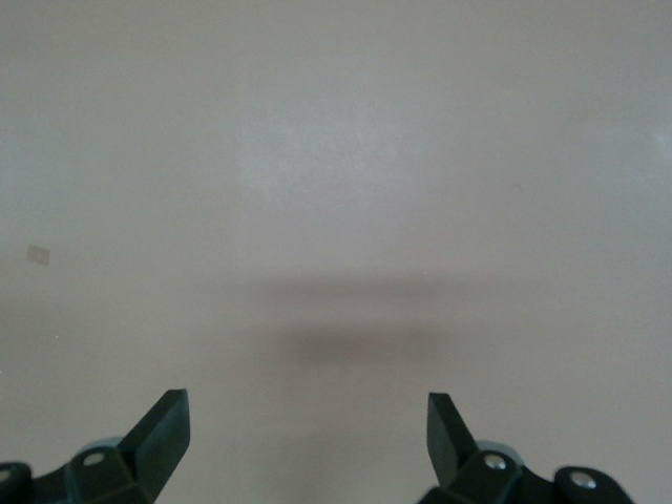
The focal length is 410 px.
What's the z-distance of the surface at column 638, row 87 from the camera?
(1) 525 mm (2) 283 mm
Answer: 1
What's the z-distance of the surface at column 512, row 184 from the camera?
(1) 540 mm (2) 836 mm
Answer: 1
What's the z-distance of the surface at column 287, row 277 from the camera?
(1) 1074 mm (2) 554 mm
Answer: 2
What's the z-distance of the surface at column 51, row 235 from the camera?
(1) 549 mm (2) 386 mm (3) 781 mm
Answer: 1
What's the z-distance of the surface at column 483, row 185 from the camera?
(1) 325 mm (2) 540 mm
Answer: 2
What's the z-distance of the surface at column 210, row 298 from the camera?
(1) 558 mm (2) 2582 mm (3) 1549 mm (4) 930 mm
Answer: 1
